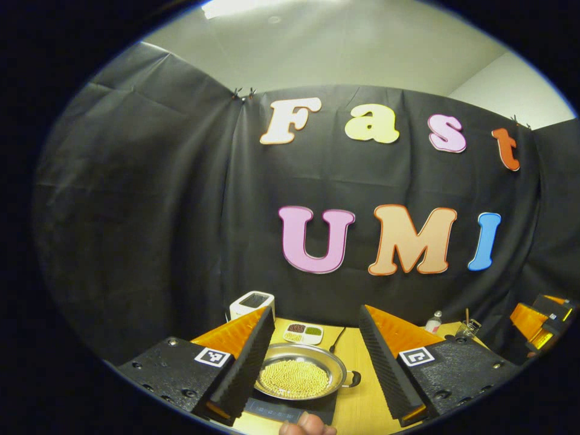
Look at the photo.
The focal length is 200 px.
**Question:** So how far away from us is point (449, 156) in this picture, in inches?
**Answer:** approximately 21.4 inches

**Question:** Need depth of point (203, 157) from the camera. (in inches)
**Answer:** approximately 30.5 inches

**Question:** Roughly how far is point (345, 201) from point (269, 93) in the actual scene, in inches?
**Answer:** approximately 30.2 inches

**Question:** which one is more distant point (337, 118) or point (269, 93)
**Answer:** point (269, 93)

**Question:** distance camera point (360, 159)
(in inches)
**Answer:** approximately 26.8 inches

